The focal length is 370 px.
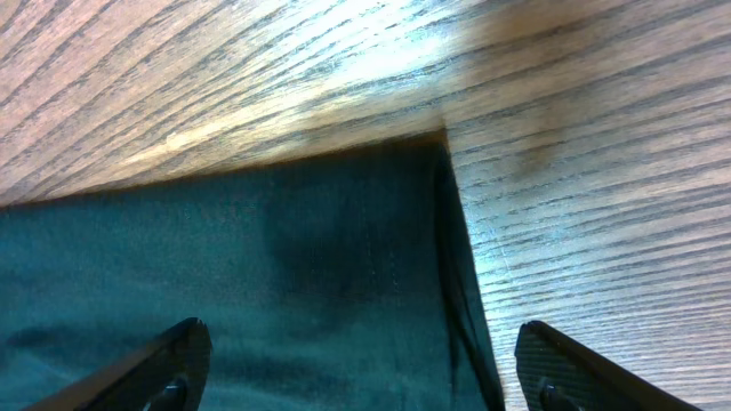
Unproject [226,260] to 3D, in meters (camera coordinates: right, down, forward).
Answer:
(-0.054, 0.023, 0.148)

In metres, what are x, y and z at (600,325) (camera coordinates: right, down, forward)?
(0.086, 0.044, 0.132)

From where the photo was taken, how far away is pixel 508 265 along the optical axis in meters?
0.13

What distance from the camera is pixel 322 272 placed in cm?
13.9

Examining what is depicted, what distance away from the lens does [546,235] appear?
4.72 inches

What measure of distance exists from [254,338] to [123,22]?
130 mm

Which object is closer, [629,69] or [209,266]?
[629,69]

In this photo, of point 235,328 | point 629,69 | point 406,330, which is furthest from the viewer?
point 235,328

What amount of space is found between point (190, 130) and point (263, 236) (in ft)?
0.15

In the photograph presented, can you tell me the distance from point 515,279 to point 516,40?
0.08 metres

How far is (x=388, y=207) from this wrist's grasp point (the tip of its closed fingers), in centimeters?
4.4

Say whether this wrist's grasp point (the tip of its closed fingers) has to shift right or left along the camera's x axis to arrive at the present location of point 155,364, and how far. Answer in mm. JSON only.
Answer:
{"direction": "left", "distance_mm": 40}

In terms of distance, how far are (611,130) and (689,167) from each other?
0.078ft

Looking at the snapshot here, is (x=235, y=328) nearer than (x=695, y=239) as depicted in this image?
No

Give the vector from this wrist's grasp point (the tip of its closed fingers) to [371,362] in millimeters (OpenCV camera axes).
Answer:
(4, 31, 58)

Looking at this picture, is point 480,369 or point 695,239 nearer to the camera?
point 695,239

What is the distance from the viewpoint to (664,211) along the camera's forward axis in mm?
108

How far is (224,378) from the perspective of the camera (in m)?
0.18

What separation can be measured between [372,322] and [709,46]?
127mm

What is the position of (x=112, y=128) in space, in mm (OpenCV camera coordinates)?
(-93, -28, 137)

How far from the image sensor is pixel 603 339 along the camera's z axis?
5.30 inches

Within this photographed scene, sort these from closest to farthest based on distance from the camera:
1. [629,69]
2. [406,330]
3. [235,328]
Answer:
[629,69]
[406,330]
[235,328]

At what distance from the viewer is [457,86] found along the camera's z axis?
0.10 meters

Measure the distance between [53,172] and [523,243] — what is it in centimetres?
19.0

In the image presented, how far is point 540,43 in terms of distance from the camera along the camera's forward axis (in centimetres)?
9.4

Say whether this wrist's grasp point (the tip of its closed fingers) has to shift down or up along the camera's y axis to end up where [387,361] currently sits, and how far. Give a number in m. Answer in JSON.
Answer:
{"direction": "down", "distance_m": 0.029}

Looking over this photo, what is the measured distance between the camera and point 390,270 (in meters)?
0.13
